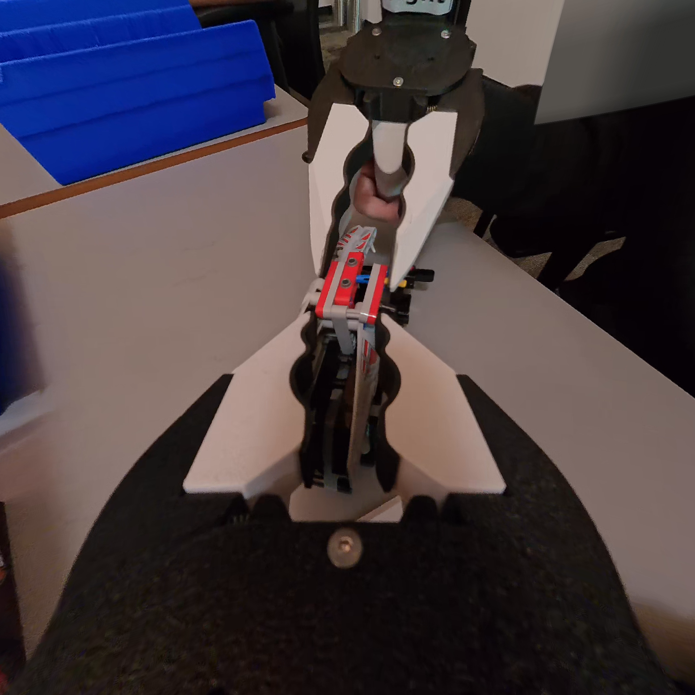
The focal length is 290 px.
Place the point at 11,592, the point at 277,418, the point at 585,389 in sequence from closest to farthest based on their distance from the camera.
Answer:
the point at 277,418 → the point at 11,592 → the point at 585,389

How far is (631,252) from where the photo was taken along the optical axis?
28.6 cm

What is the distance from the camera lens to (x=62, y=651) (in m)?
0.042

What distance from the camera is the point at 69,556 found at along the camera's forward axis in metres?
0.168

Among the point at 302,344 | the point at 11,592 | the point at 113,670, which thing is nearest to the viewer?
the point at 113,670

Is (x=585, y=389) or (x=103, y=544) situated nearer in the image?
(x=103, y=544)

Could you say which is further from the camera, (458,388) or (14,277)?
(14,277)

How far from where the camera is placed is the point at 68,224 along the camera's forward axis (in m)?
0.303

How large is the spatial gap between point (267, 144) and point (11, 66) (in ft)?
0.756

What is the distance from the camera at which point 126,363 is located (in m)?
0.228

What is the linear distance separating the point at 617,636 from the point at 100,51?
0.479 metres

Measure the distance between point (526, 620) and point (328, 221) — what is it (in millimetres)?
157

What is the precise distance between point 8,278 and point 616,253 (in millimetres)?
632

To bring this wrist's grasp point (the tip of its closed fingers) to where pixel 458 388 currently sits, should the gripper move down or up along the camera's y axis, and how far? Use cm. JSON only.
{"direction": "down", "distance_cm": 2.7}

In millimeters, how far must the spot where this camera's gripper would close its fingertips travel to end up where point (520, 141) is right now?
247

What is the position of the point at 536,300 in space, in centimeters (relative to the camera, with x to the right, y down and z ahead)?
(17.6, -4.3, 27.1)

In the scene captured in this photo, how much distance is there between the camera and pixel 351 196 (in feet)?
0.637

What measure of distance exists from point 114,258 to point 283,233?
0.163 m

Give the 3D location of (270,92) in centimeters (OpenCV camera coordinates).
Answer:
(-10.3, -34.1, 38.9)

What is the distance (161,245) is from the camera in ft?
0.958

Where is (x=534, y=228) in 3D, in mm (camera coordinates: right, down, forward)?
(231, -147, 361)

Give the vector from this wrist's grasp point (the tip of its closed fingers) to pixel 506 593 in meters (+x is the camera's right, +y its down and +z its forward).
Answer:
(0.025, 0.052, -0.108)

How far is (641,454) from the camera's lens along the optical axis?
0.674 feet

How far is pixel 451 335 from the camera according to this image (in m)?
0.250

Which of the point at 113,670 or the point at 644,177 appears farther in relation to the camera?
the point at 644,177

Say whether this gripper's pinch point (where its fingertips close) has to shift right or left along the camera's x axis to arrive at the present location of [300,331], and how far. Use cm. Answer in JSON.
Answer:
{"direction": "left", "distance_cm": 1.9}

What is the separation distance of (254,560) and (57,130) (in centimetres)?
45.3
